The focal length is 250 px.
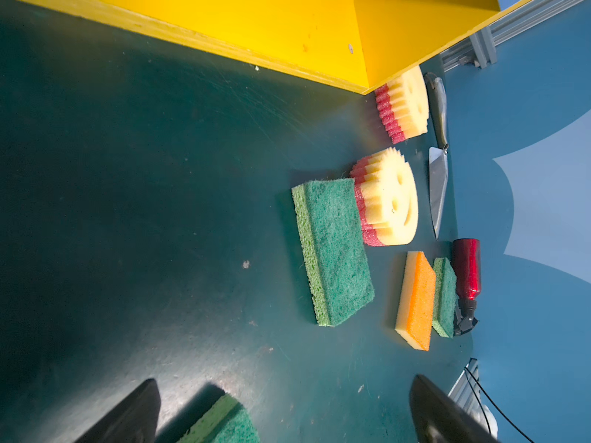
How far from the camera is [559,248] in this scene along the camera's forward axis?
555mm

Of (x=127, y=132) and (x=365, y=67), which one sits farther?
(x=365, y=67)

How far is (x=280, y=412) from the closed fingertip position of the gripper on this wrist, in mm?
113

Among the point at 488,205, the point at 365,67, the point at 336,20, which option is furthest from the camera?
the point at 488,205

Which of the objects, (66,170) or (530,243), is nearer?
(66,170)

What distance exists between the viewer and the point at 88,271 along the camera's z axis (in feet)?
0.358

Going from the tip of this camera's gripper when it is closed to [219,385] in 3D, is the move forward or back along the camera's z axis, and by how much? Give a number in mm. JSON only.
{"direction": "forward", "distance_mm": 56}

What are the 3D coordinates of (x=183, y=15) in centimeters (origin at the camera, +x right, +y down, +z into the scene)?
(-6.5, -11.0, 15.2)

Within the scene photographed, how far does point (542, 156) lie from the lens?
0.578 metres

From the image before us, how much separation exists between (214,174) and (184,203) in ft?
0.094

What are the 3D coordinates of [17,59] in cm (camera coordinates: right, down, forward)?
(-11.6, -6.3, 10.5)

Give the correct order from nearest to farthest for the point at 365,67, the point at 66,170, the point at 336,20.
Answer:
1. the point at 66,170
2. the point at 336,20
3. the point at 365,67

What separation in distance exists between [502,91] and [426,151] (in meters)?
0.303

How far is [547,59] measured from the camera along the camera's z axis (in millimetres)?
581

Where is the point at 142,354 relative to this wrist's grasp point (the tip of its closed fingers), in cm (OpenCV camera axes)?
(-7.4, 0.3, 3.0)

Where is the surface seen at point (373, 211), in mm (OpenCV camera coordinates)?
(78, -7, 256)

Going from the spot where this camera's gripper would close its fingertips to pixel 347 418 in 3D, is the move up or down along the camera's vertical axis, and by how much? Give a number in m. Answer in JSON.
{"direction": "down", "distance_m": 0.120}

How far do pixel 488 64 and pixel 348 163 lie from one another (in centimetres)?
59.8

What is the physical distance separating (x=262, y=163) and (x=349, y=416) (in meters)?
0.237

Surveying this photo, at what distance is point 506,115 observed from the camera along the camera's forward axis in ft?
2.030

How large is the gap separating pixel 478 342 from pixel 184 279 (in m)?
0.776

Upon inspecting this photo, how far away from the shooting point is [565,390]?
1.758 ft

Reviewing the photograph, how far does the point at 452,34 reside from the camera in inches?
10.24

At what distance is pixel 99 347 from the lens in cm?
10.7

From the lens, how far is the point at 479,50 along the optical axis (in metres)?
0.605

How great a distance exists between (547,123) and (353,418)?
2.275 feet

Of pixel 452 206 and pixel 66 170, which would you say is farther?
pixel 452 206
